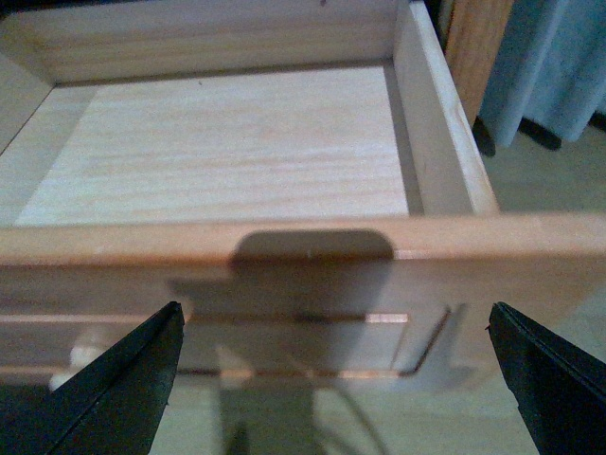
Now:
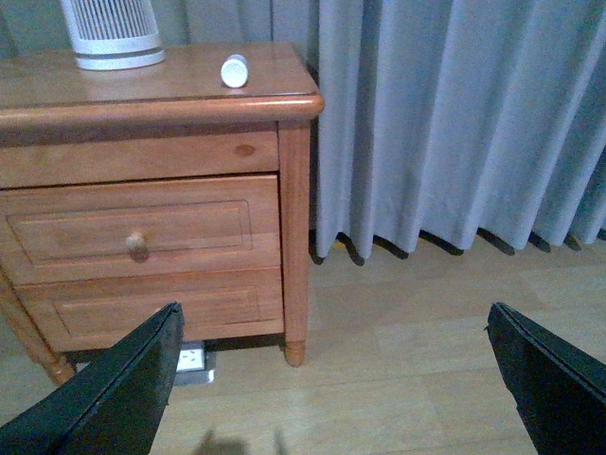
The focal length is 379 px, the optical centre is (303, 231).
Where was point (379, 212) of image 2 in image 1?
[533, 88]
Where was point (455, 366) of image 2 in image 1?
out of view
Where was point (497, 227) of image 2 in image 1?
out of view
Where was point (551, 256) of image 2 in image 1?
out of view
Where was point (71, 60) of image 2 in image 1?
out of view
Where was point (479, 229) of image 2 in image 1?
out of view
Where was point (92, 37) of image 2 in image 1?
out of view
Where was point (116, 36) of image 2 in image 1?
out of view
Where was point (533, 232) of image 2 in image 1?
out of view
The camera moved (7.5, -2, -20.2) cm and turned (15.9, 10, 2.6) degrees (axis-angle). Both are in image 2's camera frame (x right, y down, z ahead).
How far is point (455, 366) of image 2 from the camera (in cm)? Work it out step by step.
In image 1: out of view, so can't triangulate
Depth by eye ≈ 72.8 cm
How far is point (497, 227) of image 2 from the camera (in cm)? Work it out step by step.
In image 1: out of view, so can't triangulate
Depth by eye ≈ 99.6 cm
